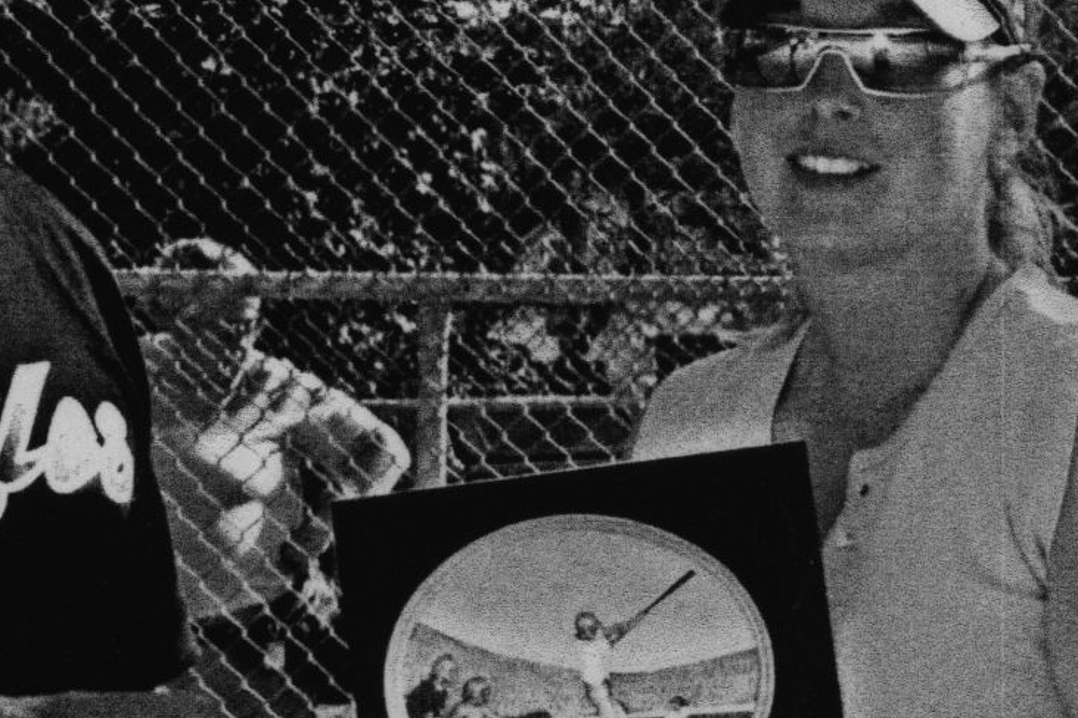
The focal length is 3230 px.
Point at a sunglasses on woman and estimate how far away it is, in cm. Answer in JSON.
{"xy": [861, 56], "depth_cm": 171.8}
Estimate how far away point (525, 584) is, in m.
1.682
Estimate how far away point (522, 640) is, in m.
1.679
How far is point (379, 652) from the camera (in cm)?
170.0
